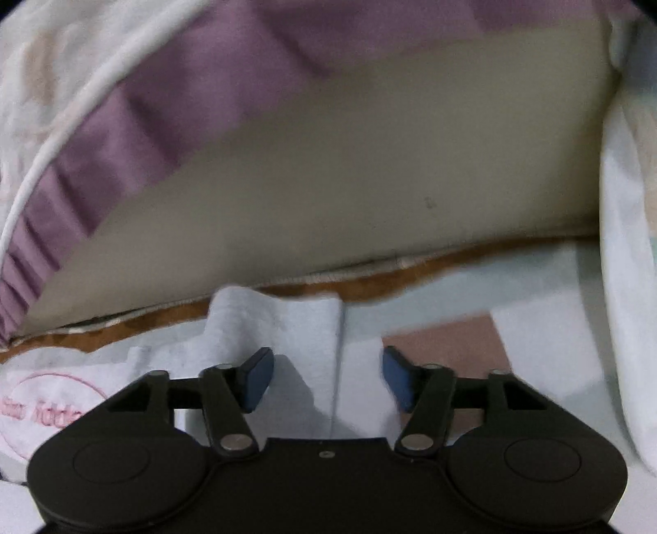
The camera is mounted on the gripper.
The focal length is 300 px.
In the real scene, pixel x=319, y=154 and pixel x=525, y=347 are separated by 14.2 centimeters, point to point.
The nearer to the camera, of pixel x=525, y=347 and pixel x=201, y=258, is pixel x=525, y=347.
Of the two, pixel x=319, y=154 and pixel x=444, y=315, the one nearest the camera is pixel x=319, y=154.
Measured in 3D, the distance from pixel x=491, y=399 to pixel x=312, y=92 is 12.5 centimeters.
